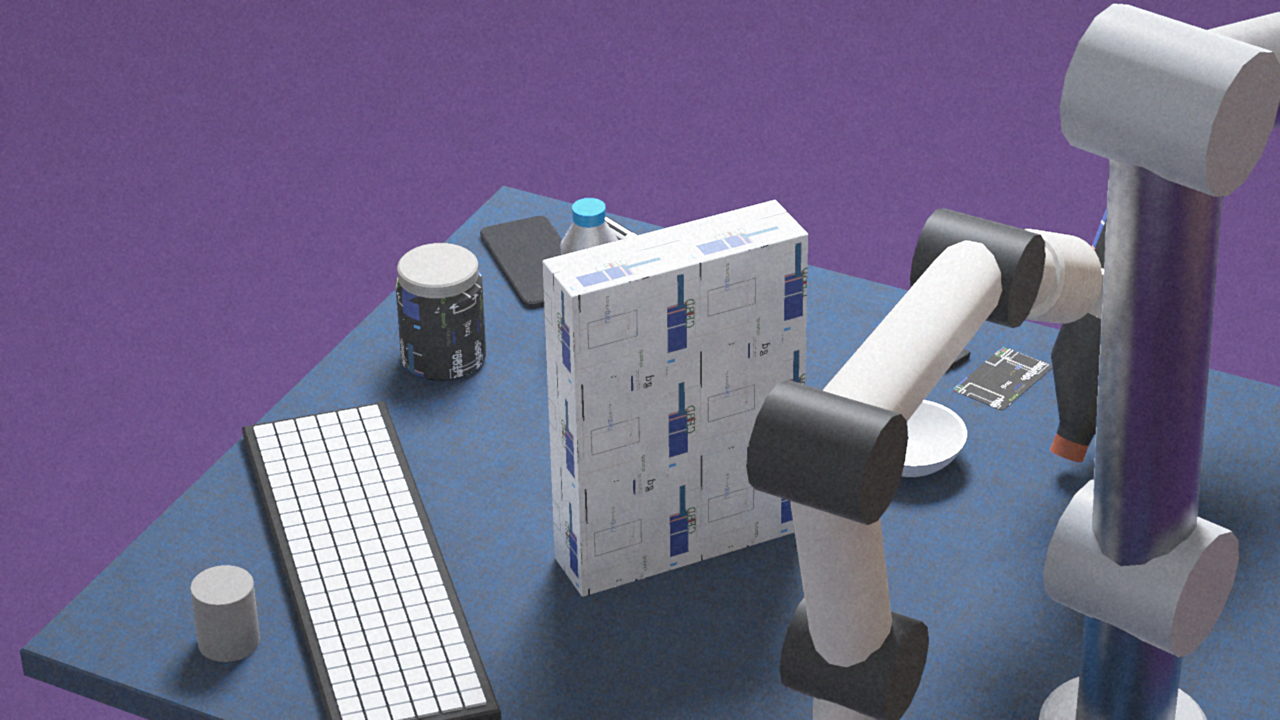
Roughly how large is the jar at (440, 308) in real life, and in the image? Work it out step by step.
Real size ≈ 12.4 cm
Endpoints: (435, 244), (446, 380)
Size in the image = √((446 − 435)² + (380 − 244)²) = 136 px
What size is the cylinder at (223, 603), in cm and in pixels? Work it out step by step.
Real size ≈ 7.6 cm
Endpoints: (219, 566), (230, 660)
Size in the image = √((230 − 219)² + (660 − 566)²) = 95 px
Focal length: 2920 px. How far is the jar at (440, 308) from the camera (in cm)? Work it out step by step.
Depth = focal length × real size / size in the image = 2920 × 12.4 / 136 = 266.2 cm
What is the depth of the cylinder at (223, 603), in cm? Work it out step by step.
Depth = focal length × real size / size in the image = 2920 × 7.6 / 95 = 233.6 cm
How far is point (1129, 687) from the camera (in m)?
2.150
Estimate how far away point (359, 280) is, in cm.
432.2
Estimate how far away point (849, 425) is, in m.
1.902
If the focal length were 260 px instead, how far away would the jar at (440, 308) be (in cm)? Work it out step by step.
Depth = focal length × real size / size in the image = 260 × 12.4 / 136 = 23.7 cm
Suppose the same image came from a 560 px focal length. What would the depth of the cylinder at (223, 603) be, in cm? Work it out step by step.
Depth = focal length × real size / size in the image = 560 × 7.6 / 95 = 44.8 cm
